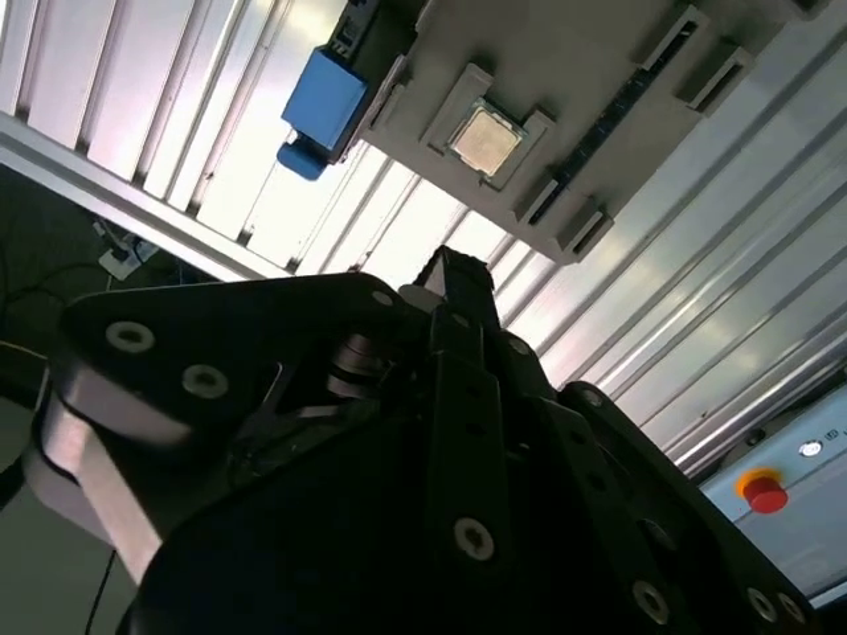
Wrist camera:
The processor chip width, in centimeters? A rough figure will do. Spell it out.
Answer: three centimetres
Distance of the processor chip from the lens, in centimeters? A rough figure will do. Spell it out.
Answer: thirty-two centimetres
